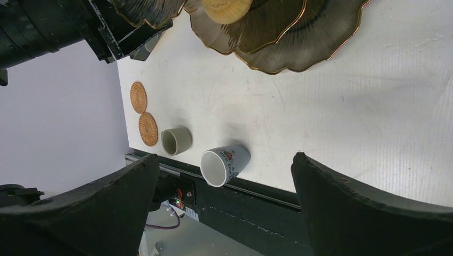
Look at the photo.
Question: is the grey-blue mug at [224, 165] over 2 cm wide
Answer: Yes.

